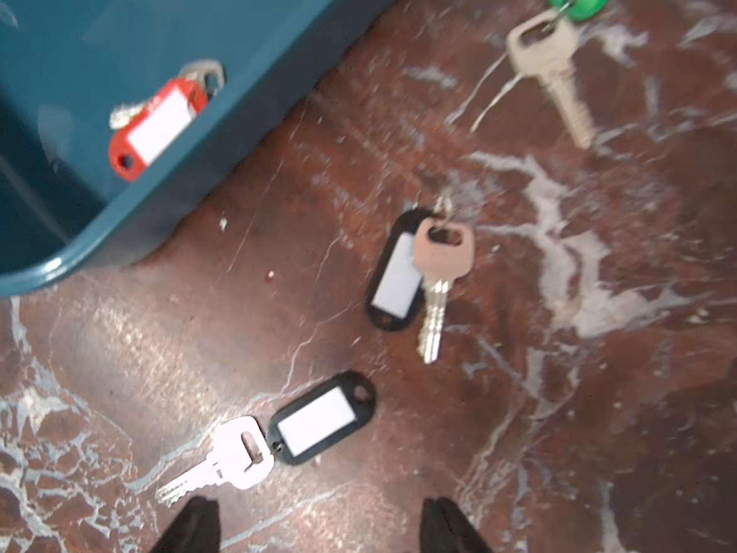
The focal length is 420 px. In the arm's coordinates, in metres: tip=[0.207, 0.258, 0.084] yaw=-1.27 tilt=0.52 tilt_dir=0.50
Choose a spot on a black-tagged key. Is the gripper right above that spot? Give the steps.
Black-tagged key: pixel (333, 409)
Where the gripper would land: (342, 414)
Offset right in the picture ≈ -0.004 m
Offset up in the picture ≈ 0.002 m
Picture right, in the arm's axes = (cos(yaw), sin(yaw)) = (cos(-1.27), sin(-1.27)) = (0.296, -0.955)
Picture up, in the arm's axes = (-sin(yaw), cos(yaw)) = (0.955, 0.296)
Move = offset right · picture right + offset up · picture up = -0.004 · (0.296, -0.955) + 0.002 · (0.955, 0.296) = (0.001, 0.004) m
Goal = tip + move = (0.207, 0.258) + (0.001, 0.004) = (0.208, 0.262) m
Distance to move = √(0.001² + 0.004²) = 0.004 m
Lined up (within 0.02 m)? 0.004 < 0.02, so yes
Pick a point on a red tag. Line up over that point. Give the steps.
Red tag: pixel (145, 138)
Where the gripper would land: (342, 414)
Offset right in the picture ≈ -0.083 m
Offset up in the picture ≈ 0.105 m
Picture right, in the arm's axes = (cos(yaw), sin(yaw)) = (cos(-1.27), sin(-1.27)) = (0.296, -0.955)
Picture up, in the arm's axes = (-sin(yaw), cos(yaw)) = (0.955, 0.296)
Move = offset right · picture right + offset up · picture up = -0.083 · (0.296, -0.955) + 0.105 · (0.955, 0.296) = (0.076, 0.110) m
Goal = tip + move = (0.207, 0.258) + (0.076, 0.110) = (0.283, 0.368) m
Distance to move = √(0.076² + 0.110²) = 0.134 m
Already lined up (within 0.02 m)? 0.134 ≥ 0.02, so no
